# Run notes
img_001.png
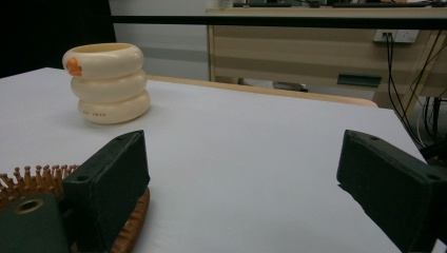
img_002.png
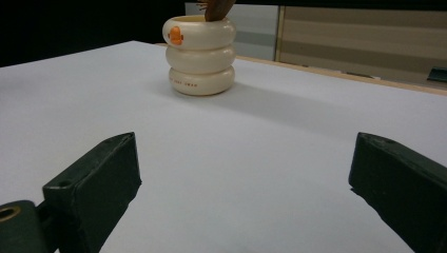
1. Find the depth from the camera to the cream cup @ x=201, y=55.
~29.9 centimetres.
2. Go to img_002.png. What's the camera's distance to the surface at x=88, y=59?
~51.1 centimetres.
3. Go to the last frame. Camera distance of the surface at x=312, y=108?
~29.7 centimetres.
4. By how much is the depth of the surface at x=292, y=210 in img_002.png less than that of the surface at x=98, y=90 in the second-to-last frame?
13.0 centimetres.
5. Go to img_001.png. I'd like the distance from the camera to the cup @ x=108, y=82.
~29.6 centimetres.
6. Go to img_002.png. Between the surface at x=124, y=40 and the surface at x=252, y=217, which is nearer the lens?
The surface at x=252, y=217.
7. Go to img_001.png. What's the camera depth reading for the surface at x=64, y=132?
~30.8 centimetres.
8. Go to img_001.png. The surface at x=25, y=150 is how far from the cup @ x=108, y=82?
~12.3 centimetres.
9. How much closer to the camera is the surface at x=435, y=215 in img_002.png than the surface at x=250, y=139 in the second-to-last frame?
22.5 centimetres.
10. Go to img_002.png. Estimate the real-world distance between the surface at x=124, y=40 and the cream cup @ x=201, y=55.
~142.1 centimetres.
